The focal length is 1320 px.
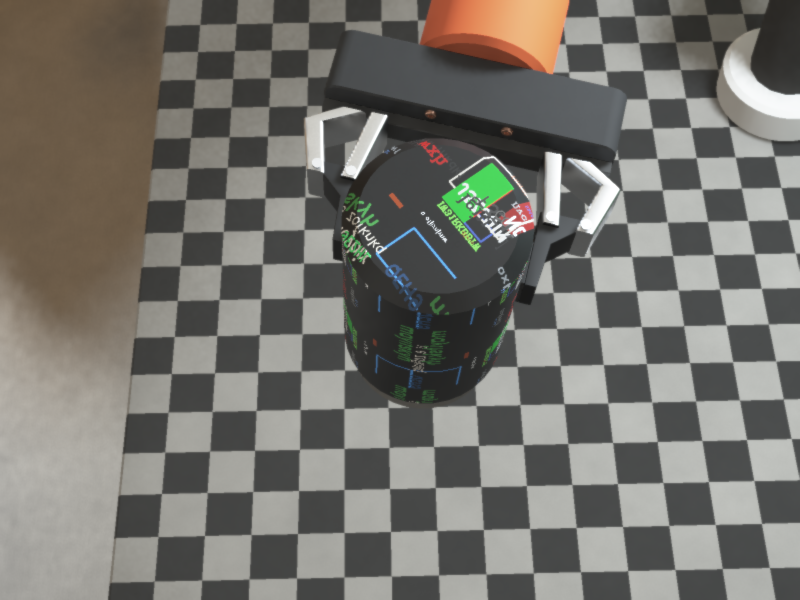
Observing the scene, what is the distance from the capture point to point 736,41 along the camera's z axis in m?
1.045

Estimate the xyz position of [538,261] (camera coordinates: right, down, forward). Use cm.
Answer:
(5.8, -1.6, 55.4)

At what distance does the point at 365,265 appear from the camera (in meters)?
0.489

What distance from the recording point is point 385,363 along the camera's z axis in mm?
556

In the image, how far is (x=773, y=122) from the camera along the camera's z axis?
39.87 inches

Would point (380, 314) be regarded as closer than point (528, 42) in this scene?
Yes

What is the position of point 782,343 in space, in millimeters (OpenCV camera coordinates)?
(271, 31, 936)

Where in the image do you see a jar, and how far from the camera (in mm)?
(431, 268), 486 mm

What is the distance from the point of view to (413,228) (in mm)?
492

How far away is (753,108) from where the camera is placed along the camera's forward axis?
1.012 m

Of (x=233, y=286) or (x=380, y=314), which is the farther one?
(x=233, y=286)

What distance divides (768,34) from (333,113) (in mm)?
523

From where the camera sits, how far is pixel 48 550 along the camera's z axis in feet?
5.712

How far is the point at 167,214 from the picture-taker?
3.279ft

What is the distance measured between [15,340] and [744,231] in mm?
1239

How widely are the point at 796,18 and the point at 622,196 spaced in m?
0.179

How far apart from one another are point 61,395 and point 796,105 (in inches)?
47.02

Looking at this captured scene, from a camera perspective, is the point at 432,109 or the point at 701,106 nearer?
the point at 432,109
